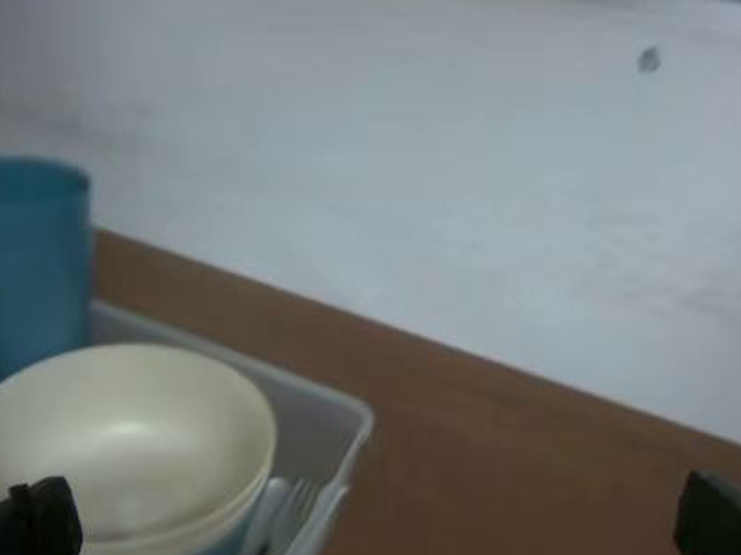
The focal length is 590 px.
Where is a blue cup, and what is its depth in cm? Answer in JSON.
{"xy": [28, 301], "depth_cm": 35.6}
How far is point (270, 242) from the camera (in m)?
0.733
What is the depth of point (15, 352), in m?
0.372
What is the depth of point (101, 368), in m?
0.398
